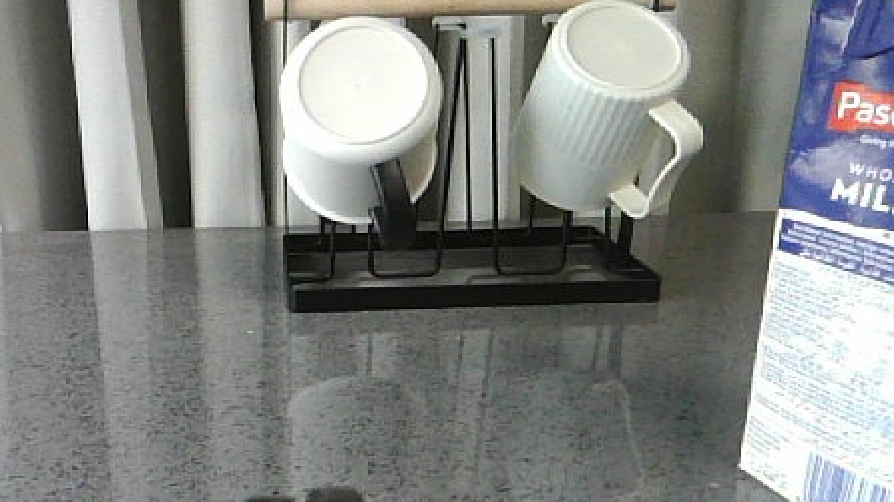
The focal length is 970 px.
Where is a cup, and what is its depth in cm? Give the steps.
Position in the image: (596, 110)
Edge pixels: (579, 209), (655, 14)
Apparent size = sqrt((655 - 579)^2 + (209 - 14)^2) = 209 px
Actual size ≈ 11.5 cm
Distance from the camera = focal length * actual size / apparent size = 970 * 11.5 / 209 = 53.4 cm
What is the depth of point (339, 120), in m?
0.509
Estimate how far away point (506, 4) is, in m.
0.585
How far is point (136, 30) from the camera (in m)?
0.733
